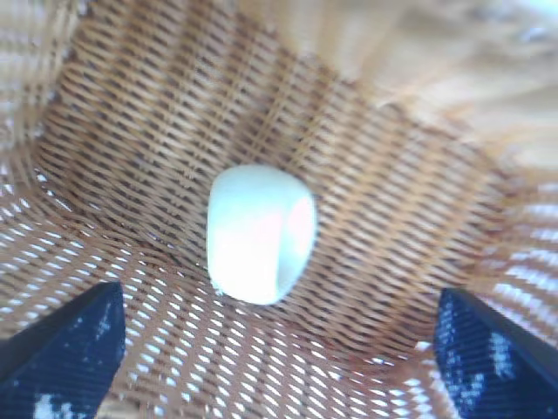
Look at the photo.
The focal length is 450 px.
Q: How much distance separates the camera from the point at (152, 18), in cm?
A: 19.8
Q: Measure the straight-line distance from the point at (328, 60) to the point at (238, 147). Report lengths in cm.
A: 5.7
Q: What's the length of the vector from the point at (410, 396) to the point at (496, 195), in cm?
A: 10.5
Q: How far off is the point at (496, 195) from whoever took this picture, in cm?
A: 21.1
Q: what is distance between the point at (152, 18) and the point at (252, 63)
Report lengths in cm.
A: 4.7
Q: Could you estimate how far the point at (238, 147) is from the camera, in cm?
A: 21.3
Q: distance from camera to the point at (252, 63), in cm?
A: 20.1
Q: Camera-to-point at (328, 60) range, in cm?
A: 19.4
